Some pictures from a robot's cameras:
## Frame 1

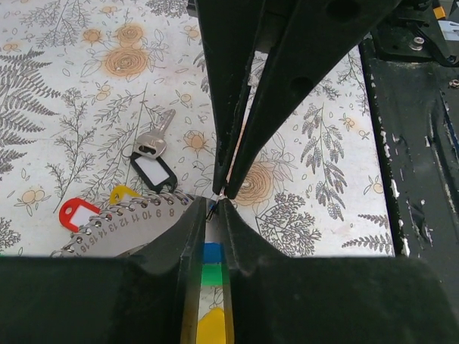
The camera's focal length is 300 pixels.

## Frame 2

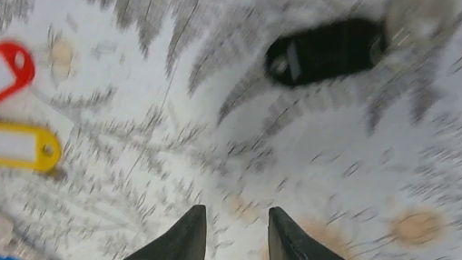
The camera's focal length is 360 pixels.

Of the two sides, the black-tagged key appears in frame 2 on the right.
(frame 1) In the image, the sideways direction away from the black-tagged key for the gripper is right.
